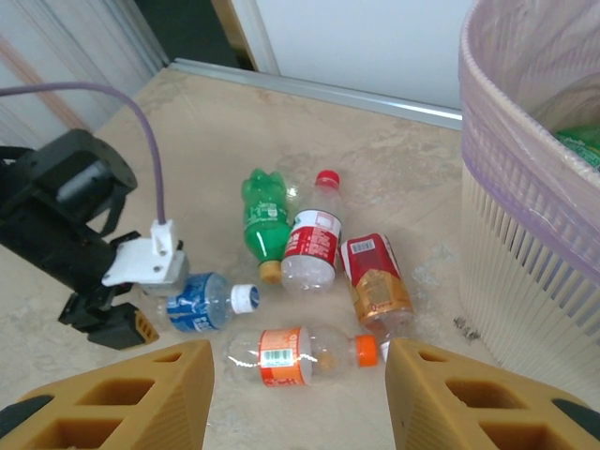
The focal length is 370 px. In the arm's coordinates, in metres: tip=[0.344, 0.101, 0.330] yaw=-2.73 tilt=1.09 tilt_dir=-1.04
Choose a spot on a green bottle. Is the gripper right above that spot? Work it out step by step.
Green bottle: at (267, 229)
Going straight down, the gripper lands at: (376, 447)
Gap right in the image ~ -0.102 m
Gap up in the image ~ 0.228 m
Image right, in the arm's axes = (cos(yaw), sin(yaw)) = (cos(-2.73), sin(-2.73)) = (-0.916, -0.400)
Image up, in the arm's axes = (-sin(yaw), cos(yaw)) = (0.400, -0.916)
Move = gap right * image right + gap up * image up = -0.102 * (-0.916, -0.400) + 0.228 * (0.400, -0.916) = (0.185, -0.168) m
Goal = tip + move = (0.344, 0.101) + (0.185, -0.168) = (0.529, -0.067) m
Distance to move = sqrt(0.185**2 + (-0.168)**2) = 0.250 m
Lined up (within 0.02 m)? 0.250 >= 0.02, so no
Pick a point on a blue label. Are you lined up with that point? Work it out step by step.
Blue label: at (186, 308)
Going straight down, the gripper lands at: (376, 447)
Gap right in the image ~ -0.179 m
Gap up in the image ~ 0.123 m
Image right, in the arm's axes = (cos(yaw), sin(yaw)) = (cos(-2.73), sin(-2.73)) = (-0.916, -0.400)
Image up, in the arm's axes = (-sin(yaw), cos(yaw)) = (0.400, -0.916)
Move = gap right * image right + gap up * image up = -0.179 * (-0.916, -0.400) + 0.123 * (0.400, -0.916) = (0.213, -0.041) m
Goal = tip + move = (0.344, 0.101) + (0.213, -0.041) = (0.557, 0.060) m
Distance to move = sqrt(0.213**2 + (-0.041)**2) = 0.217 m
Lined up (within 0.02 m)? 0.217 >= 0.02, so no
